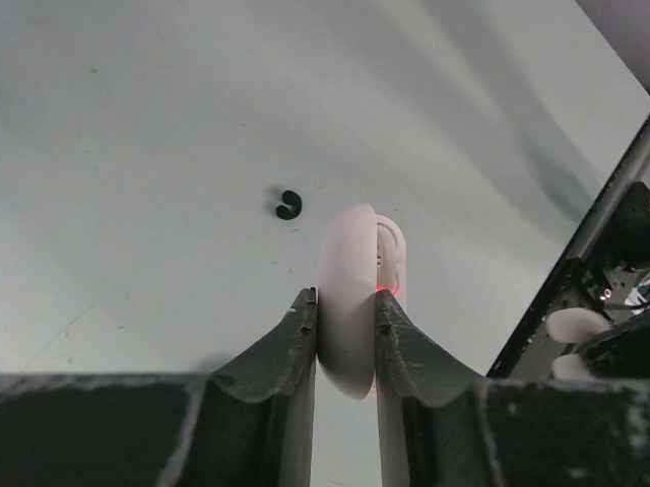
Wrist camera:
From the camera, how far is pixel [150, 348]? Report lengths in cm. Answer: 34.8
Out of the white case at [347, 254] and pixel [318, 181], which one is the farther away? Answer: pixel [318, 181]
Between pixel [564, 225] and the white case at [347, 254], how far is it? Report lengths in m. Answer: 0.471
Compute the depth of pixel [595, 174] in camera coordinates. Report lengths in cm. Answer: 55.2
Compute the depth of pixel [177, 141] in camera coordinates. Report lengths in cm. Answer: 38.6
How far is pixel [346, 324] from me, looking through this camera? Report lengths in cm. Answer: 13.7
